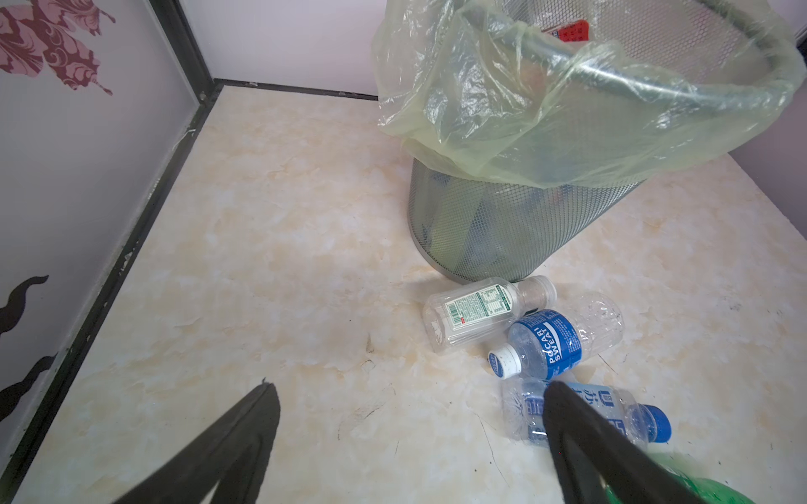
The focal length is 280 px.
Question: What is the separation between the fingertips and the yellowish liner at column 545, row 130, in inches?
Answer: 5.9 in.

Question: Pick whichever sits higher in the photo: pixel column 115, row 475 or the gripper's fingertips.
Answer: In the photo, the gripper's fingertips appear higher than pixel column 115, row 475.

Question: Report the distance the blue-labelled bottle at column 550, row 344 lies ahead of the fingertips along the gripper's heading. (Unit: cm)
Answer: 15.3 cm.

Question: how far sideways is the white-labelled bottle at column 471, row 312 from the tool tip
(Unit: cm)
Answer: Best guess: 7.1 cm right.

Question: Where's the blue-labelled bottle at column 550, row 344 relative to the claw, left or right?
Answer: I'd say right.

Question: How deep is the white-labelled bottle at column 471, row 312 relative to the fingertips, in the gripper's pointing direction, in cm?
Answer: Approx. 17.6 cm.

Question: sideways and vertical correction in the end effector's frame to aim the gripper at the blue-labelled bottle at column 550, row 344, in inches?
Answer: Shift 5.9 in right and 5.2 in down.

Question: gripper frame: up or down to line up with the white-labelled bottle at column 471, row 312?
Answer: The gripper should go down.

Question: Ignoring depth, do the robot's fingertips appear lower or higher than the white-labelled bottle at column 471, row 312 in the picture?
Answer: The robot's fingertips are lower in the picture.

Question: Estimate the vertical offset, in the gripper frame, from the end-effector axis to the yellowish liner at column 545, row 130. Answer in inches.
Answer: Go 2.7 in up.

